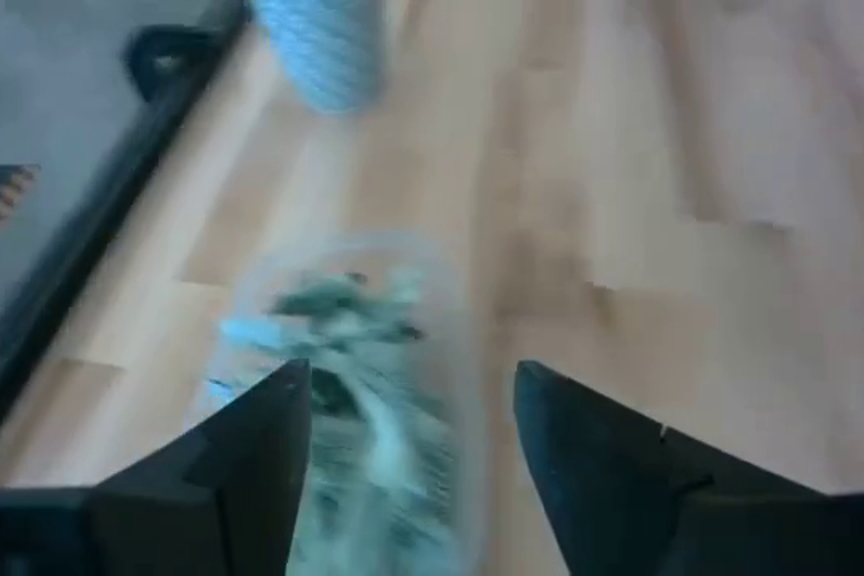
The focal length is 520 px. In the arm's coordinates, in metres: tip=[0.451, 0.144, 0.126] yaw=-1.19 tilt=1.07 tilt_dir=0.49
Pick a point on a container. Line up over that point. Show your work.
Container: at (364, 384)
Spot straight below the gripper: (444, 503)
Gap right in the image ≈ -0.024 m
Gap up in the image ≈ 0.037 m
Image right, in the arm's axes = (cos(yaw), sin(yaw)) = (cos(-1.19), sin(-1.19)) = (0.372, -0.928)
Image up, in the arm's axes = (-sin(yaw), cos(yaw)) = (0.928, 0.372)
Move = gap right × image right + gap up × image up = -0.024 × (0.372, -0.928) + 0.037 × (0.928, 0.372) = (0.025, 0.036) m
New position = tip + move = (0.451, 0.144) + (0.025, 0.036) = (0.476, 0.180) m
Distance to move = √(0.025² + 0.036²) = 0.044 m
Lined up before moving (within 0.02 m)? 0.044 ≥ 0.02, so no
